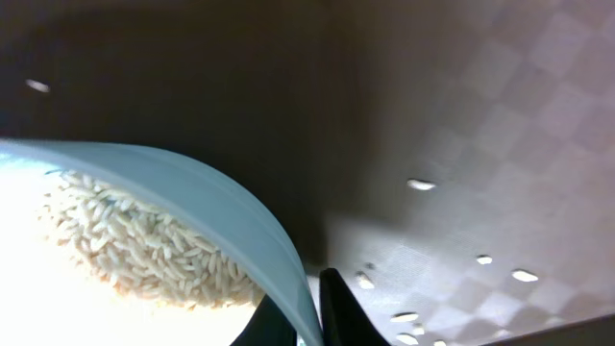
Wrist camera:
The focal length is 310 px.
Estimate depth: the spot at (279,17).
From the viewpoint of this photo, the spot at (279,17) is 3.0 in away.

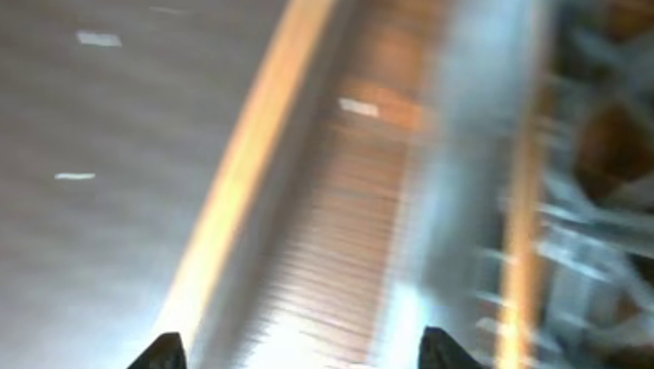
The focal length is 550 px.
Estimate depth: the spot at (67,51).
From the viewpoint of this photo, the spot at (67,51) is 9.2 in away.

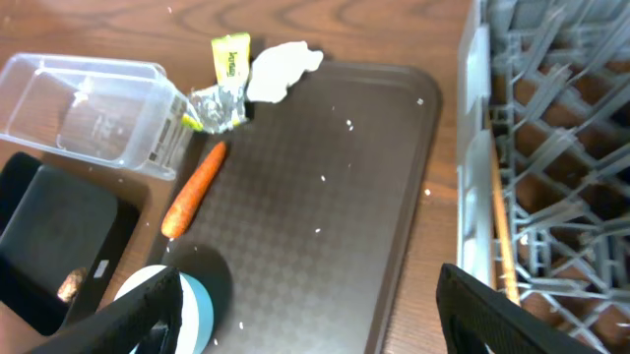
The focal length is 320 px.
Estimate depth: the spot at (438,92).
From the viewpoint of this photo, the spot at (438,92) is 14.2 in away.

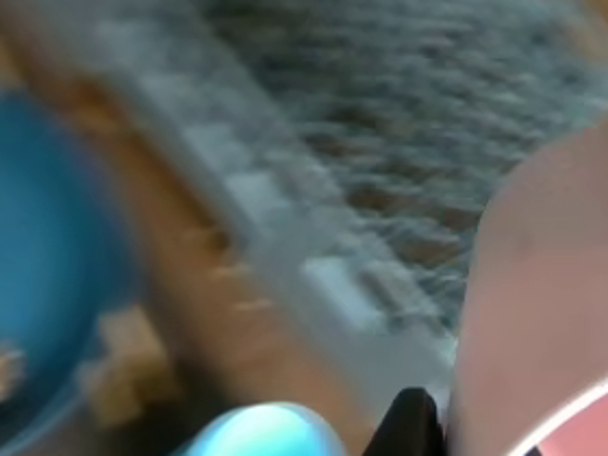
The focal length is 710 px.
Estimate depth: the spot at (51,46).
From the viewpoint of this photo, the spot at (51,46) is 18.8 in away.

